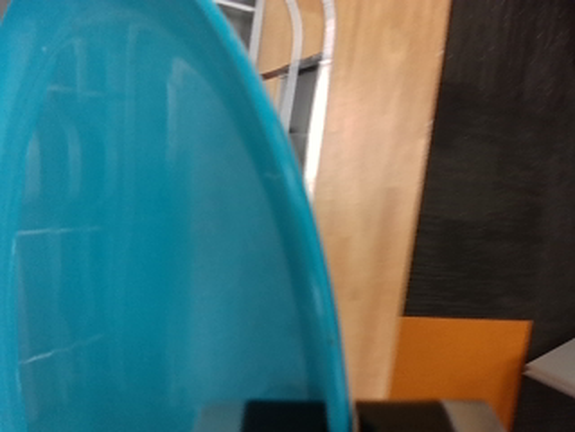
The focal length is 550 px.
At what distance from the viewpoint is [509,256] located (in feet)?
5.157

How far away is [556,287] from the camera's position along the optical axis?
1.664 meters

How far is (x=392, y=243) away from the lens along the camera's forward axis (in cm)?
48.5

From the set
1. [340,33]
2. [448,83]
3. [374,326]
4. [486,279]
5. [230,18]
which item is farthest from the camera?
[486,279]

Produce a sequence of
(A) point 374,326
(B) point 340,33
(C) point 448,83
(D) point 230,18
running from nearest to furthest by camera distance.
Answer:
(D) point 230,18, (B) point 340,33, (A) point 374,326, (C) point 448,83

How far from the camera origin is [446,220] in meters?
1.467

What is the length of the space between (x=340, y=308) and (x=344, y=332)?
0.021 metres

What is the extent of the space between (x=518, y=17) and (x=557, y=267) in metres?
0.732

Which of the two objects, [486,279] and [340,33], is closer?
[340,33]

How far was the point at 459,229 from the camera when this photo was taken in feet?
4.880

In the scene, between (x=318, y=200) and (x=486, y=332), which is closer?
(x=318, y=200)

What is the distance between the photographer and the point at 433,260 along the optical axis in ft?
4.806

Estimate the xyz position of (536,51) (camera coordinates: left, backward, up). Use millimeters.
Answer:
(-664, -1536, 453)

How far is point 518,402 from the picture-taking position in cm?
164.6

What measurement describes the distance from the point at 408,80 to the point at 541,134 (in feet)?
4.138

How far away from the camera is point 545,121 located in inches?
62.10

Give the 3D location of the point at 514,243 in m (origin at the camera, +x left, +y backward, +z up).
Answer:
(-0.621, -1.575, -0.082)

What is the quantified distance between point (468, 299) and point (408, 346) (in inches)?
8.60

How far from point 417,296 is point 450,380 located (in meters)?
0.276

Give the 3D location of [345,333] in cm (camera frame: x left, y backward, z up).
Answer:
(-4.2, -47.4, -10.2)

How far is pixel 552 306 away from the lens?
1664mm

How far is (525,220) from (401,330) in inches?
19.44

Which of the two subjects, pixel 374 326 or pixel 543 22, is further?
pixel 543 22
